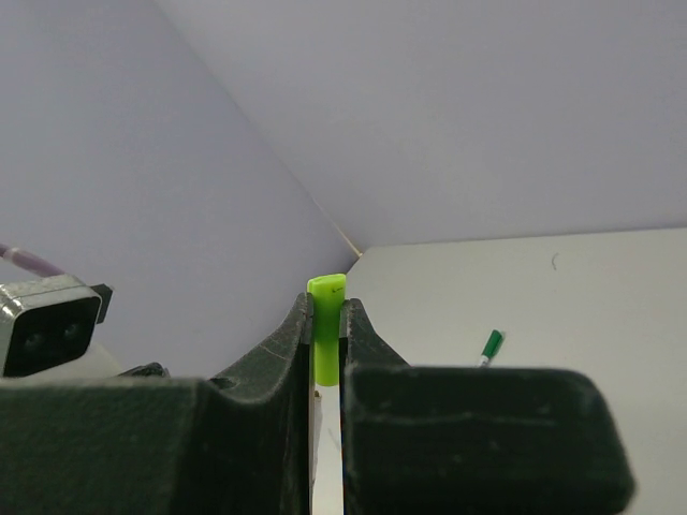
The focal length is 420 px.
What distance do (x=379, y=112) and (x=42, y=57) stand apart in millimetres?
563

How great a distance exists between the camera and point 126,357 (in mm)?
756

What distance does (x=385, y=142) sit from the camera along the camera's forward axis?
71.4 cm

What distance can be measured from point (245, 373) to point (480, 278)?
0.630m

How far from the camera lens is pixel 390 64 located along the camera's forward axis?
59.3 centimetres

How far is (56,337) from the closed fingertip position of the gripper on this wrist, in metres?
0.159

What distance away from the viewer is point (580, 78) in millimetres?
458

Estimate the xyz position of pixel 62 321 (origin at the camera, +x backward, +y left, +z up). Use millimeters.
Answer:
(-208, 144, -33)

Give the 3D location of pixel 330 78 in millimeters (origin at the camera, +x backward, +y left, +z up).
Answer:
(-681, 35, 284)

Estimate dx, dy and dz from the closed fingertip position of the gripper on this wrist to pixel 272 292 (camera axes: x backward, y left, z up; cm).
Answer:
(-77.7, 17.1, -6.6)

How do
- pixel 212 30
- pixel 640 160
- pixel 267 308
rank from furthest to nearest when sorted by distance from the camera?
pixel 267 308, pixel 212 30, pixel 640 160

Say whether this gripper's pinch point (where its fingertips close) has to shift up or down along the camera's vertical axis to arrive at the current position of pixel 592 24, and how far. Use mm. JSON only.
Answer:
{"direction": "up", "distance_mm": 245}

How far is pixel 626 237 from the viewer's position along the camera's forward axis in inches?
21.65

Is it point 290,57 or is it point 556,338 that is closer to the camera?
point 556,338

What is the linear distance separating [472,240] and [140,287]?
615 mm

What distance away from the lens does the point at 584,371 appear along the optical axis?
442 mm

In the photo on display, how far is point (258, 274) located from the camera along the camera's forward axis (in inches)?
35.79

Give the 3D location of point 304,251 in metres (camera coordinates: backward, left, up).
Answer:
(-0.976, 0.109, 0.006)

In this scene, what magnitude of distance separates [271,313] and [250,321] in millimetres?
49

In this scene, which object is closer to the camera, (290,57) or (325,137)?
(290,57)

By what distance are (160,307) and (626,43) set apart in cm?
79.8

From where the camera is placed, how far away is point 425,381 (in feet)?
0.111

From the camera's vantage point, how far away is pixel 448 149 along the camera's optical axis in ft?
2.113

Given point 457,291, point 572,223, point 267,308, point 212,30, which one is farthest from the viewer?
point 267,308

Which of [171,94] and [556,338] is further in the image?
[171,94]

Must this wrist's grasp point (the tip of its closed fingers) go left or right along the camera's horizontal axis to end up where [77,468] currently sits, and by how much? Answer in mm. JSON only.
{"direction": "left", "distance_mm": 17}

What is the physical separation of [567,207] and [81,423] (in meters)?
0.652
